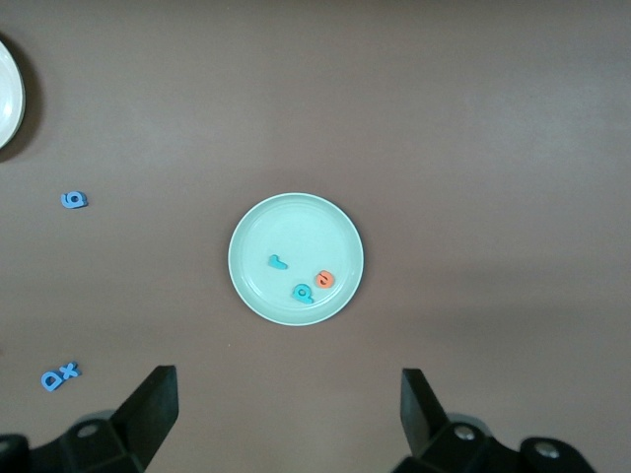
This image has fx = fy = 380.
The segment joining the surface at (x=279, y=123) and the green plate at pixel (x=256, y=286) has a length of 24.6 cm.
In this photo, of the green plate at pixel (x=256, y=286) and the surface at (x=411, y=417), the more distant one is the green plate at pixel (x=256, y=286).
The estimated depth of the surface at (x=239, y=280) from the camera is 57.4 cm.
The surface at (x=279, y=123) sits 56.0 cm from the camera.
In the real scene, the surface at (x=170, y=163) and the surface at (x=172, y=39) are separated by 17.7 cm, point to point.
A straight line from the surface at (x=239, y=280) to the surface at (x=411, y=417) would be 46.8 cm long.
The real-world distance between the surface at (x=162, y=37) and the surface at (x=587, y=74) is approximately 61.4 cm.
